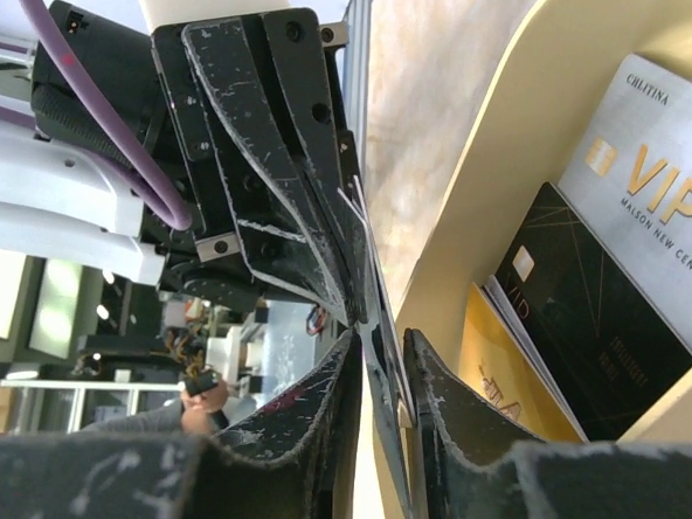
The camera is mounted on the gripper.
In the real scene, the spot at pixel (554, 198) and the spot at pixel (532, 261) are separated by 2.2 cm, point to point.
In the real scene, the spot at pixel (635, 347) and the spot at pixel (124, 186) are separated by 28.8 cm, point to point.
In the real scene, the spot at pixel (112, 267) and the spot at pixel (163, 271) are separated by 3.5 cm, point to point.
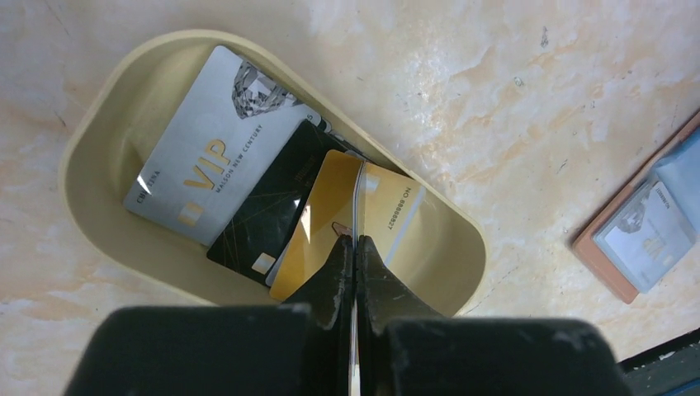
In the real scene, the spot at pixel (49, 186) and the spot at pixel (271, 255) are separated by 10.5 cm, point to point.
In the real scene, the spot at pixel (59, 82) and the spot at pixel (230, 169) are separated by 7.7 cm, point to point.
In the real scene, the spot at pixel (501, 272) and the spot at pixel (664, 91) are separated by 15.5 cm, point to point.
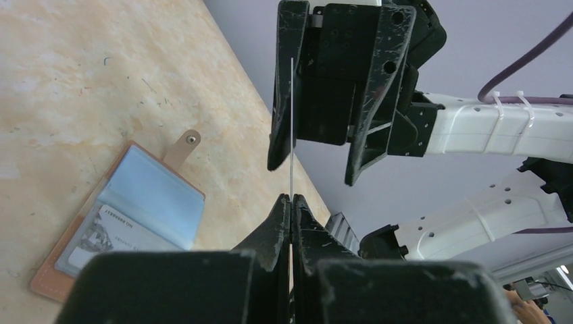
In the real scene, the spot at pixel (14, 221) and the spot at pixel (168, 234) are separated by 10.8 cm, point to point.
In the real scene, the spot at pixel (72, 254) and the spot at pixel (539, 258) are separated by 83.1 cm, point to point.
In the real scene, the spot at pixel (143, 25) and the spot at pixel (402, 215) are separated by 68.3 cm, point to point.
